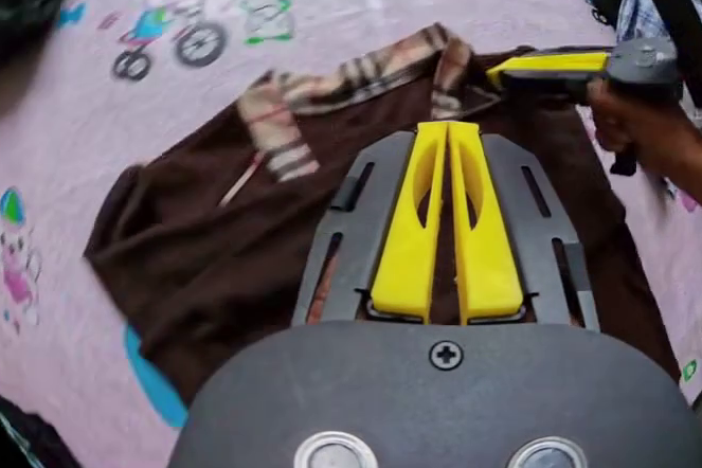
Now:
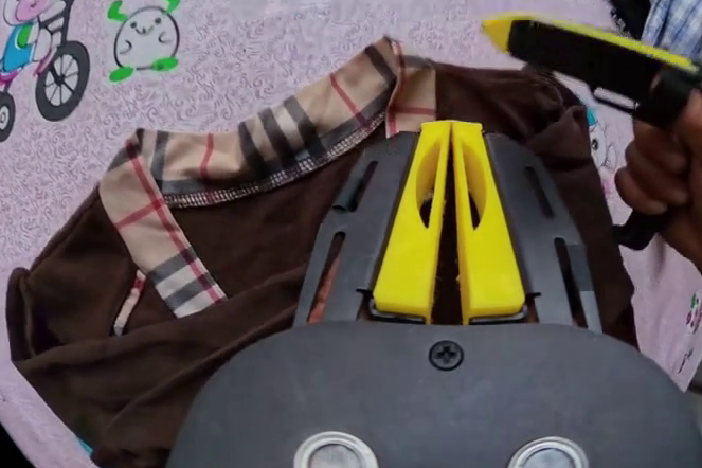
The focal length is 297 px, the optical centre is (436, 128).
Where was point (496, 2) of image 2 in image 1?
[496, 8]
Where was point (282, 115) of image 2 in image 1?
[363, 64]
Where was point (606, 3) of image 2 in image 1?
[587, 4]
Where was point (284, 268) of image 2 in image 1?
[361, 153]
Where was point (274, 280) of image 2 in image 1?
[356, 156]
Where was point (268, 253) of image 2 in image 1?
[351, 144]
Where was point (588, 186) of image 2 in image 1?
[572, 125]
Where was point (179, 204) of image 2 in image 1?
[294, 114]
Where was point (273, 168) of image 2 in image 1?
[358, 93]
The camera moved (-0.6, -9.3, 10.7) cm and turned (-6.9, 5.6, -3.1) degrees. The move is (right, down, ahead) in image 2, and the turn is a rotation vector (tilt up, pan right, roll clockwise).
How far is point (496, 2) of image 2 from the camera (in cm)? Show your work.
Same point in image 1: (496, 8)
Lens distortion: too large to triangulate
Depth ~ 27.8 cm
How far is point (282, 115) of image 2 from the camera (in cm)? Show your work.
Same point in image 1: (363, 64)
Lens distortion: too large to triangulate
Depth ~ 15.6 cm
